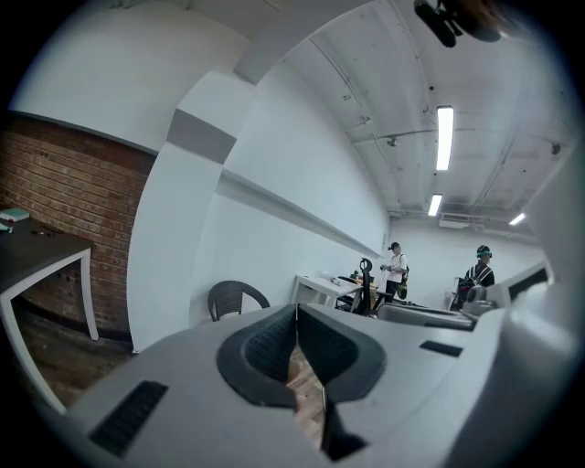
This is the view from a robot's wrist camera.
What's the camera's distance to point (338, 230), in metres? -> 2.07
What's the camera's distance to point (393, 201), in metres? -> 3.75
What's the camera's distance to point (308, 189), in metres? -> 1.49
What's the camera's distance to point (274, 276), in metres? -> 1.46
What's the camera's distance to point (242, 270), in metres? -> 1.20
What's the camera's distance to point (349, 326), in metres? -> 0.07
